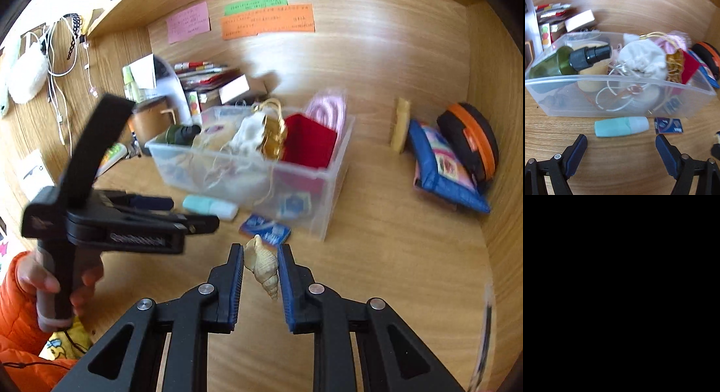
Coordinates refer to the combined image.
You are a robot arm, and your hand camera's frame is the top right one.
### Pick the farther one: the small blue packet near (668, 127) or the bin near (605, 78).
small blue packet

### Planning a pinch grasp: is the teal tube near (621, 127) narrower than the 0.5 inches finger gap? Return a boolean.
False

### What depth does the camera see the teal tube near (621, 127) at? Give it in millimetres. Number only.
127

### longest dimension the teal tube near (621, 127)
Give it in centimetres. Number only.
7.3

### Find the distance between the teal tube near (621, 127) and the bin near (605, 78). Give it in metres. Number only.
0.067

